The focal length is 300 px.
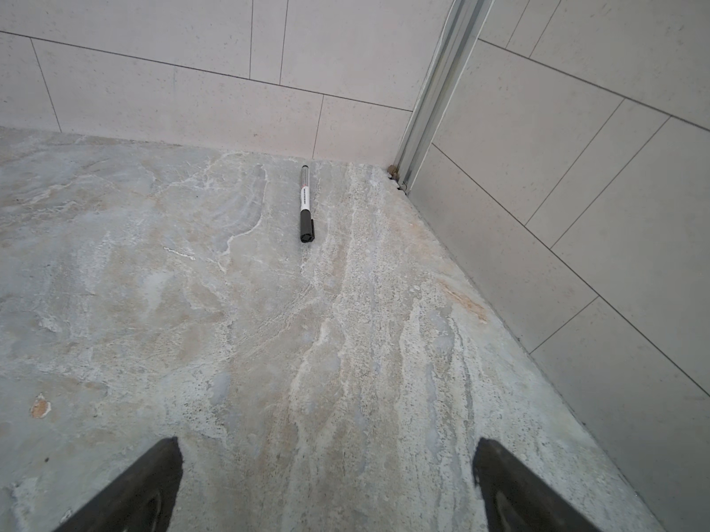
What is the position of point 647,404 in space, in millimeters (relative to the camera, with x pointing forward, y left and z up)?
(246, -223, -100)

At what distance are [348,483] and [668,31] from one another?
0.358 metres

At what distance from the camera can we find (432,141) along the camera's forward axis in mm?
448

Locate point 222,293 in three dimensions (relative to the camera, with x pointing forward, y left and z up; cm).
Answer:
(22.1, 10.3, -2.0)

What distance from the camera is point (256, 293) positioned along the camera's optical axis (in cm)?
23.1

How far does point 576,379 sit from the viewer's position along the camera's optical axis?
289mm

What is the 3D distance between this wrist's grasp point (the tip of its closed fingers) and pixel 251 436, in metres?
0.089

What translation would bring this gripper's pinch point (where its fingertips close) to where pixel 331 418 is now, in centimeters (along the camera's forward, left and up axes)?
(8.8, 0.5, -3.3)

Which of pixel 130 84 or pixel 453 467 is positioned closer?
pixel 453 467

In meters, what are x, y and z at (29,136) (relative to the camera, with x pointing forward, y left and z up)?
(0.305, 0.361, 0.135)

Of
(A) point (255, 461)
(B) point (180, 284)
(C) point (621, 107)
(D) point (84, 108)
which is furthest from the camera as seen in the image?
(D) point (84, 108)

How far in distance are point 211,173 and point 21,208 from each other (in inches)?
6.70

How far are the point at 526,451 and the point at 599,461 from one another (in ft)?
0.191

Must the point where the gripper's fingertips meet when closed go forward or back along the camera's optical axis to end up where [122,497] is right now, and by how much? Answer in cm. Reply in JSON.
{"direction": "back", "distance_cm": 2.9}

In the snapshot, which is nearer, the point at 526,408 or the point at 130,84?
the point at 526,408

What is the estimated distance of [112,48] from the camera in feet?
1.001

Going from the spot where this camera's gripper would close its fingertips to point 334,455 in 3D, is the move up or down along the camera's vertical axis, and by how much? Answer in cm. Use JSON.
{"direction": "down", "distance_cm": 4.6}

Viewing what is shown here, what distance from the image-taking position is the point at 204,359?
0.181 metres

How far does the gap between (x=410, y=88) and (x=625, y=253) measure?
0.322 m

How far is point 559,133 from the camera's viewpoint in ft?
1.003

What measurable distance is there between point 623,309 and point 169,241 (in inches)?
14.98

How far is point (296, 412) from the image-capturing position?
0.176 metres

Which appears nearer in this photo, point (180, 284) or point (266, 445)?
point (266, 445)

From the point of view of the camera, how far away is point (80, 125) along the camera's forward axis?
32.9 cm

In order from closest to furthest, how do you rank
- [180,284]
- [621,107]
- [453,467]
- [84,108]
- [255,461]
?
[255,461] → [453,467] → [180,284] → [621,107] → [84,108]

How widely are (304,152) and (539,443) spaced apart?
405mm

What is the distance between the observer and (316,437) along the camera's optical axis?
169 mm
